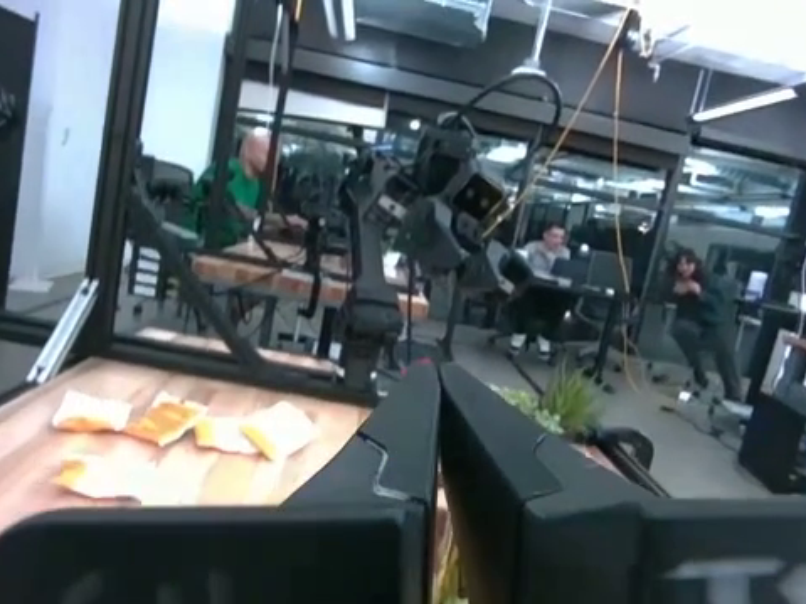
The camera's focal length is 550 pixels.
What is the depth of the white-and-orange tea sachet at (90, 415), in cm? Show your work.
True size ≈ 7.4 cm
Opposite edges: (60, 409), (127, 423)
Size in pixels = √((127 − 60)² + (423 − 409)²) = 68 px
Distance from the camera = focal length × true size ÷ size in pixels = 550 × 7.4 ÷ 68 = 59.9 cm
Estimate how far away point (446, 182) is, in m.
0.542
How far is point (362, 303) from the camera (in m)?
0.741
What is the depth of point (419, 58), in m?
4.188
